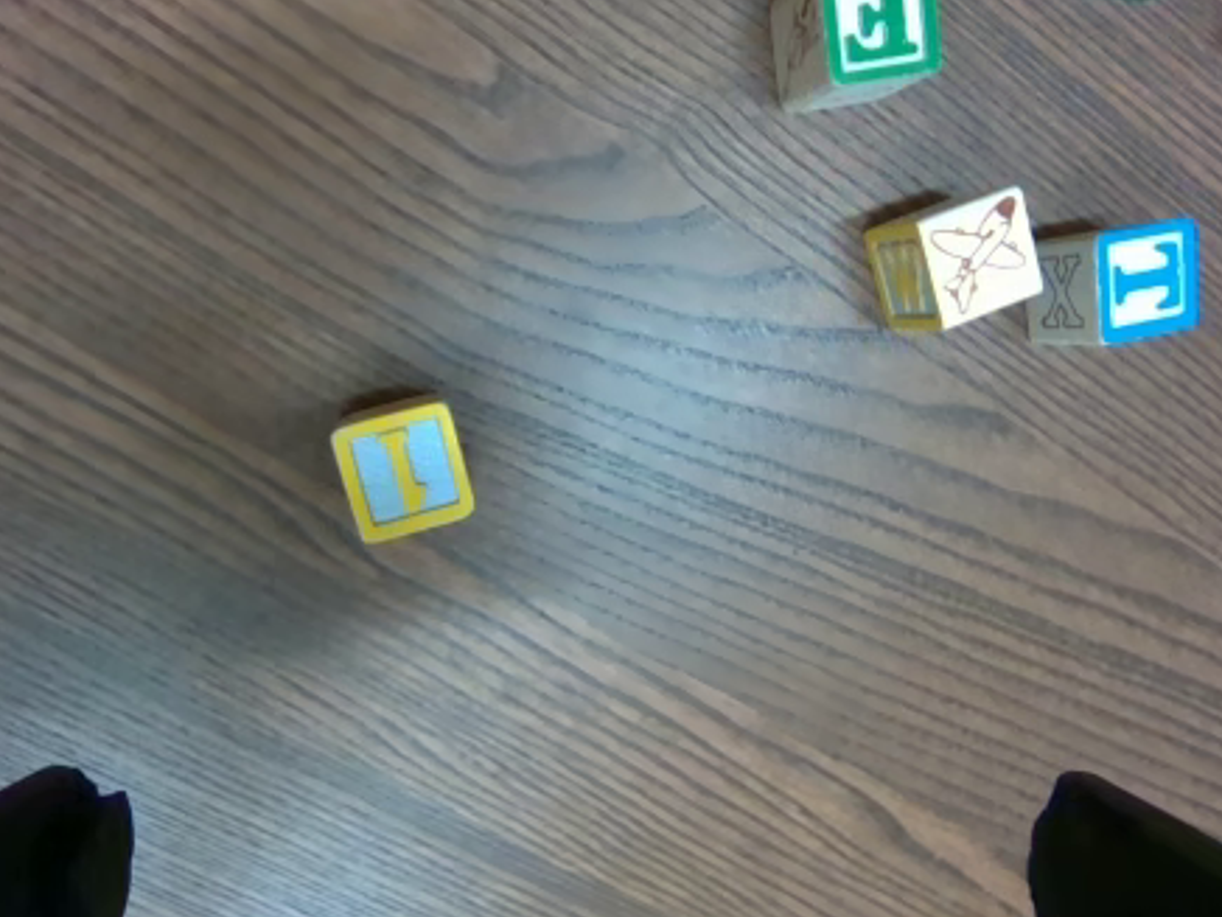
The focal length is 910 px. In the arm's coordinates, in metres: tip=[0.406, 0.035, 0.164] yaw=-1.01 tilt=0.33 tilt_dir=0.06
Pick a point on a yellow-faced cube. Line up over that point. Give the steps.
Yellow-faced cube: pixel (396, 452)
Where the gripper would land: (448, 521)
Gap right in the picture ≈ -0.013 m
Gap up in the picture ≈ 0.024 m
Picture right, in the arm's axes = (cos(yaw), sin(yaw)) = (cos(-1.01), sin(-1.01)) = (0.532, -0.847)
Picture up, in the arm's axes = (-sin(yaw), cos(yaw)) = (0.847, 0.532)
Move = gap right × picture right + gap up × picture up = -0.013 × (0.532, -0.847) + 0.024 × (0.847, 0.532) = (0.013, 0.024) m
New position = tip + move = (0.406, 0.035) + (0.013, 0.024) = (0.419, 0.059) m
Length of the move = √(0.013² + 0.024²) = 0.027 m
Lined up before moving (within 0.02 m)? 0.027 ≥ 0.02, so no
